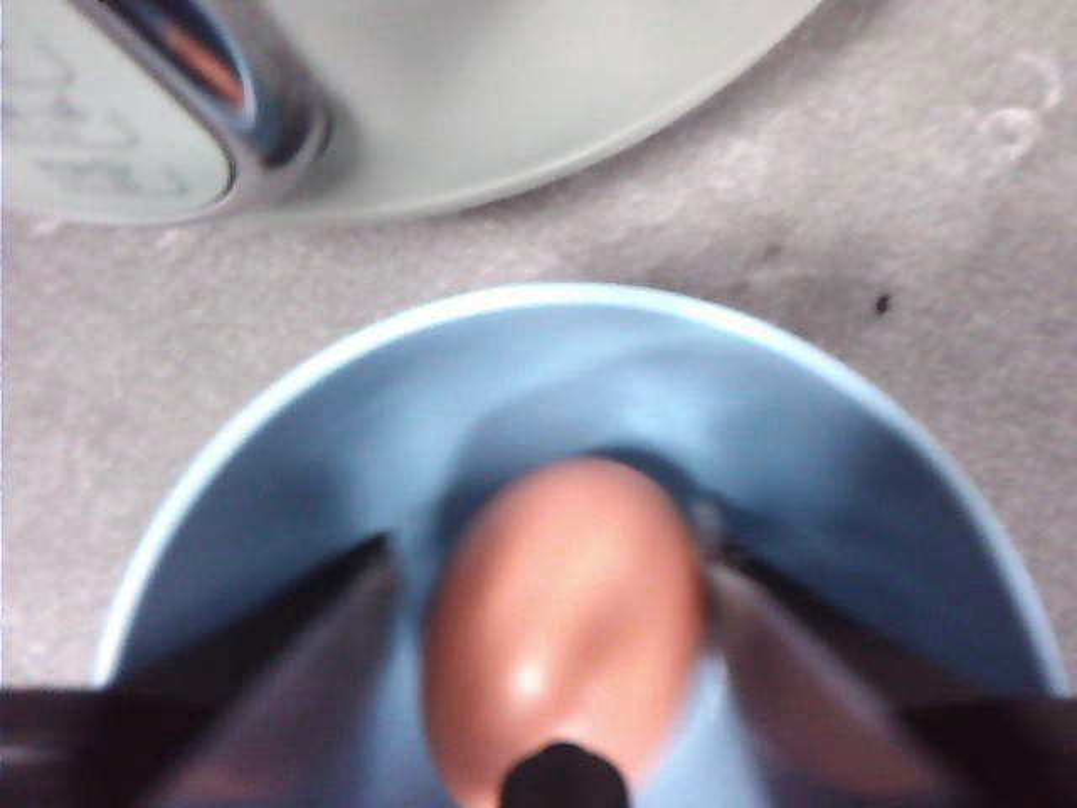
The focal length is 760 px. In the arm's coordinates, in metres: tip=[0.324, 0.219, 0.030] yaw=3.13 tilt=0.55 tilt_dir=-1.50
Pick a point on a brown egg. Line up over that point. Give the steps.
Brown egg: at (566, 625)
Spot straight below the gripper: (551, 548)
Offset right in the image ≈ 0.003 m
Offset up in the image ≈ -0.011 m
Image right, in the arm's axes = (cos(yaw), sin(yaw)) = (cos(3.13), sin(3.13)) = (-1.000, 0.012)
Image up, in the arm's axes = (-sin(yaw), cos(yaw)) = (-0.012, -1.000)
Move = offset right × image right + offset up × image up = 0.003 × (-1.000, 0.012) + (-0.011) × (-0.012, -1.000) = (-0.003, 0.011) m
Goal = tip + move = (0.324, 0.219) + (-0.003, 0.011) = (0.321, 0.230) m
Length of the move = √((-0.003)² + 0.011²) = 0.011 m
Lined up to begin with (within 0.02 m)? 0.011 < 0.02, so yes
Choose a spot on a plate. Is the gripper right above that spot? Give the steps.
Plate: at (556, 361)
Spot straight below the gripper: (551, 548)
Offset right in the image ≈ 0.002 m
Offset up in the image ≈ 0.029 m
Image right, in the arm's axes = (cos(yaw), sin(yaw)) = (cos(3.13), sin(3.13)) = (-1.000, 0.012)
Image up, in the arm's axes = (-sin(yaw), cos(yaw)) = (-0.012, -1.000)
Move = offset right × image right + offset up × image up = 0.002 × (-1.000, 0.012) + 0.029 × (-0.012, -1.000) = (-0.002, -0.029) m
Goal = tip + move = (0.324, 0.219) + (-0.002, -0.029) = (0.322, 0.190) m
Length of the move = √((-0.002)² + (-0.029)²) = 0.029 m
Lined up (within 0.02 m)? 0.029 ≥ 0.02, so no
